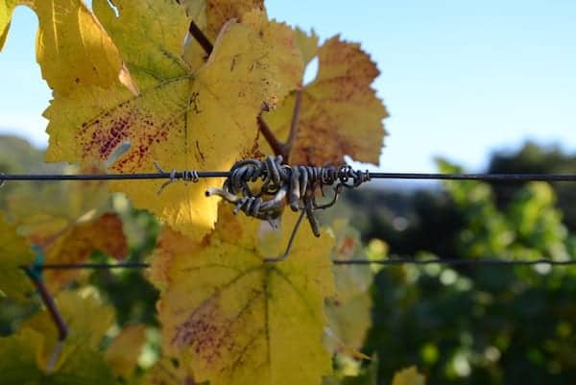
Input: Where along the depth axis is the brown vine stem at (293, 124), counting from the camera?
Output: 62cm.
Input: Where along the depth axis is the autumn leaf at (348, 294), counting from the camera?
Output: 67cm.
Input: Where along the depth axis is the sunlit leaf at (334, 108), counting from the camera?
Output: 64cm.
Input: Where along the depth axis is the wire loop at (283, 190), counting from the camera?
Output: 47cm.
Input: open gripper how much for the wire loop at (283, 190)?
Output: 4cm.
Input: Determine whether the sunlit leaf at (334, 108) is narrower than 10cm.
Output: Yes.
